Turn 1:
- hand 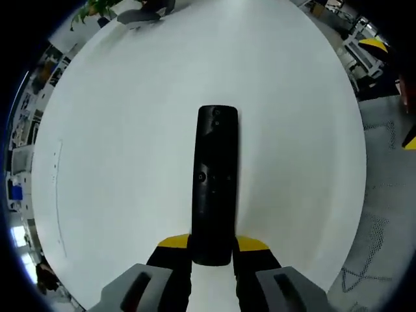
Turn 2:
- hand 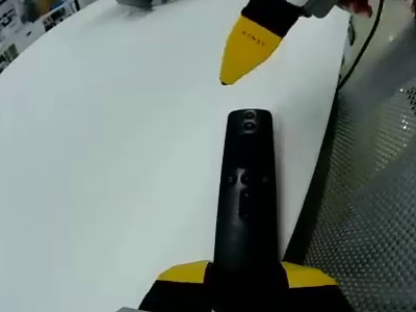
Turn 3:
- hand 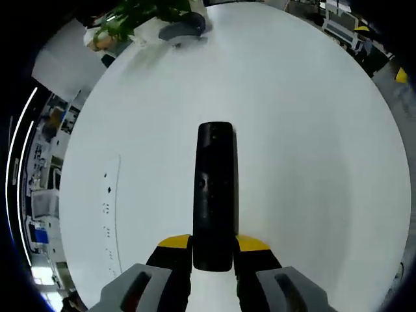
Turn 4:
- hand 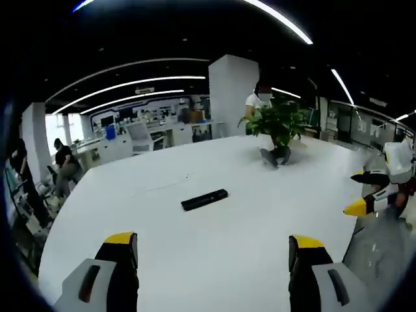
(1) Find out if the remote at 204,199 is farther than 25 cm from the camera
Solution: Yes
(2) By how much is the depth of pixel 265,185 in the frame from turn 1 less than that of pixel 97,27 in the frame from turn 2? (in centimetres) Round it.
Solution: 33 cm
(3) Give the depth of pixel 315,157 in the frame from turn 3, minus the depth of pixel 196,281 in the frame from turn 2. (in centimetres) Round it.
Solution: 4 cm
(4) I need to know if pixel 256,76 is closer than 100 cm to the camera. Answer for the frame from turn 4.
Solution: No
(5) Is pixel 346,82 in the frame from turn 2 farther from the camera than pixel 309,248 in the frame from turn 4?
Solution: Yes
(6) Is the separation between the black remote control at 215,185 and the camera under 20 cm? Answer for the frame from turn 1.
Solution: Yes
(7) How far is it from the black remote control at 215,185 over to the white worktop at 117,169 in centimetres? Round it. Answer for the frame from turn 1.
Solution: Approximately 12 cm
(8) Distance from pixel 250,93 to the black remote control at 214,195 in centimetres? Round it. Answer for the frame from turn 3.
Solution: Approximately 14 cm
